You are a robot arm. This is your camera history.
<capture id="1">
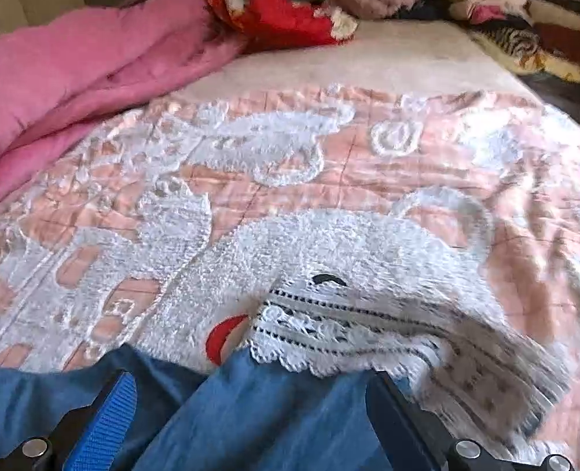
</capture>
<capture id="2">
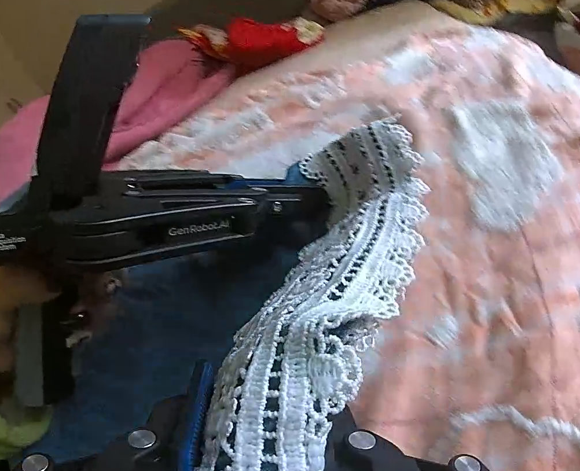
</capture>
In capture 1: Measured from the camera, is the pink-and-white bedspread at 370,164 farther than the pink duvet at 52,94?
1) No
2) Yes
1)
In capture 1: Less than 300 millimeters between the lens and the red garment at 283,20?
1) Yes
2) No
2)
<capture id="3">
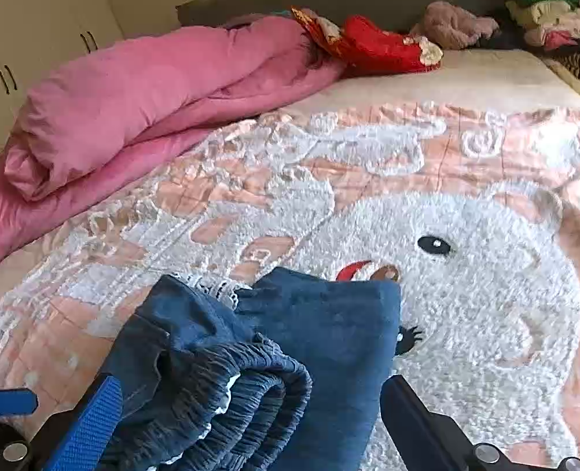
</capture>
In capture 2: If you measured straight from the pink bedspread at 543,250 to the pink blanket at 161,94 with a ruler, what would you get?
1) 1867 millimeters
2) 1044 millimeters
2)
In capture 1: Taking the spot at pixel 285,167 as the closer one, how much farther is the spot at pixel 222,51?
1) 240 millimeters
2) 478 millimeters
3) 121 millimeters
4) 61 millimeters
2)
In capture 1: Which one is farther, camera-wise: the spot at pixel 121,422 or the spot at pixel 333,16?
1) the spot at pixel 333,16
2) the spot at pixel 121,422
1)
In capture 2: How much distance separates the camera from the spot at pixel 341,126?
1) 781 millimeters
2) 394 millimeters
2)
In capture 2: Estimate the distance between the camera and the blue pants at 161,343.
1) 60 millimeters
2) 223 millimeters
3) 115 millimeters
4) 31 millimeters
2)
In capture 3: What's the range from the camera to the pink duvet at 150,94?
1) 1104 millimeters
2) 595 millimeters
2)
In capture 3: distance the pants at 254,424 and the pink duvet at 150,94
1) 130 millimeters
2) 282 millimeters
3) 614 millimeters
3)
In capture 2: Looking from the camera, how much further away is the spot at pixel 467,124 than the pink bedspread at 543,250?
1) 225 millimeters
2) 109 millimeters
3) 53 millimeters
2)
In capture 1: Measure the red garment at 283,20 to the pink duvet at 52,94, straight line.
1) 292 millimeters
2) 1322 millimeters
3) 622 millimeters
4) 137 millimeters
3)
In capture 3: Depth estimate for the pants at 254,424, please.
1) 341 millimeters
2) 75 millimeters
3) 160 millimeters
3)
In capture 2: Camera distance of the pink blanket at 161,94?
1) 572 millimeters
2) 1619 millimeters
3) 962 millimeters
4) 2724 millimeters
3)
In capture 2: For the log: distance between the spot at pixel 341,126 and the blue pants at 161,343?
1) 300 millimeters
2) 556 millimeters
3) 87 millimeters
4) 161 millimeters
1)
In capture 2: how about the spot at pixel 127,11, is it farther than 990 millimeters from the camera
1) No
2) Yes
2)
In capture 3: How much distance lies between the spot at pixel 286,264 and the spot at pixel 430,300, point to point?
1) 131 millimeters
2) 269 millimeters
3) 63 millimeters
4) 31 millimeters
1)
